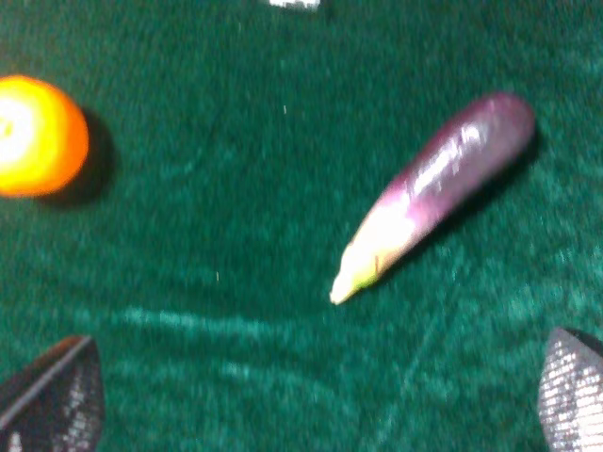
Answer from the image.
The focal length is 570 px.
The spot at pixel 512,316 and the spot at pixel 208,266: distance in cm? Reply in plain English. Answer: I'd say 20.7 cm.
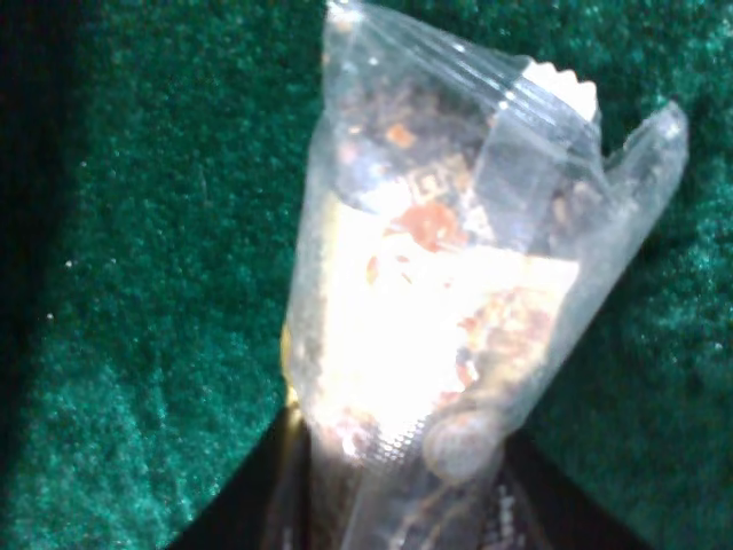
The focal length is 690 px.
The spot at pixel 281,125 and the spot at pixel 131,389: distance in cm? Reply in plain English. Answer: I'd say 6.0 cm.
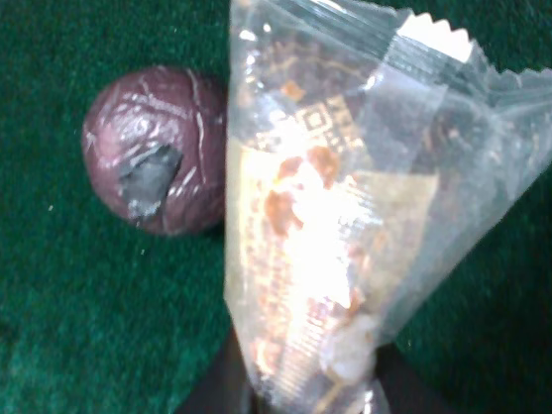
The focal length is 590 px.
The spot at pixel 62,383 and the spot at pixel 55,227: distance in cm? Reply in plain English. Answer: I'd say 6.4 cm.
